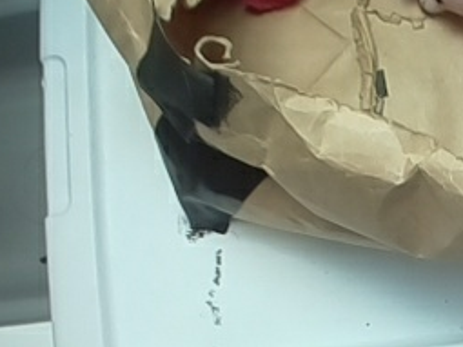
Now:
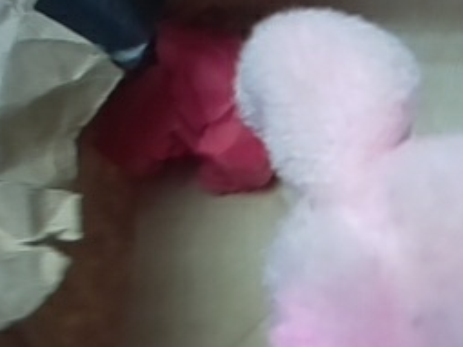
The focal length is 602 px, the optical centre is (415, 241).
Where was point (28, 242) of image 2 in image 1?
out of view
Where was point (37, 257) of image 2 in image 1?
out of view
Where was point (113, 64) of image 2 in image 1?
out of view
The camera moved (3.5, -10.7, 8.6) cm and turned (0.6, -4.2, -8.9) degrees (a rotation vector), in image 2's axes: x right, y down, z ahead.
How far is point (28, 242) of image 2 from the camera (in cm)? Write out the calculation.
Same point in image 1: out of view, so can't triangulate
Depth by eye: about 13.3 cm
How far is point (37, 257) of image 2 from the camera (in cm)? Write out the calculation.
Same point in image 1: out of view, so can't triangulate
Depth by eye: about 13.3 cm
